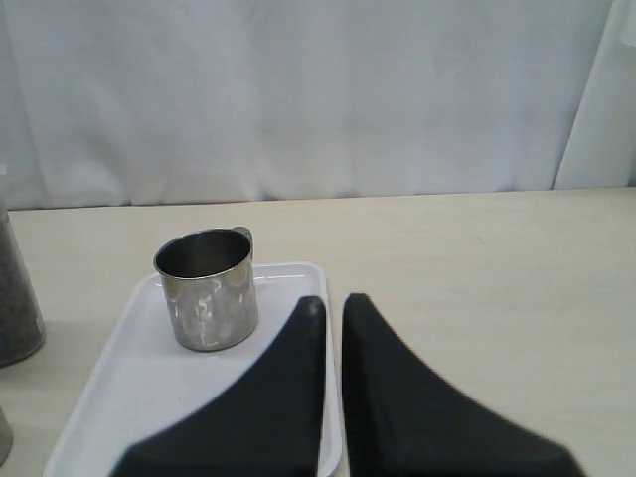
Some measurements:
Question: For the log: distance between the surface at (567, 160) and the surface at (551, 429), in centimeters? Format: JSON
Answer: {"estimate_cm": 45.2}

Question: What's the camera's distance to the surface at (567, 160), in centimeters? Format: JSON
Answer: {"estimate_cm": 69.2}

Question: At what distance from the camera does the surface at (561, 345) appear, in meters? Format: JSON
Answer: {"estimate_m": 0.427}

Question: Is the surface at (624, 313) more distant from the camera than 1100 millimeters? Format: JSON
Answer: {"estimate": false}

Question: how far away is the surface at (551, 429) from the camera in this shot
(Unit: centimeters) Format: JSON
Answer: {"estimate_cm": 35.0}

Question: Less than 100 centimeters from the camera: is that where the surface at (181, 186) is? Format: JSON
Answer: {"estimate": true}

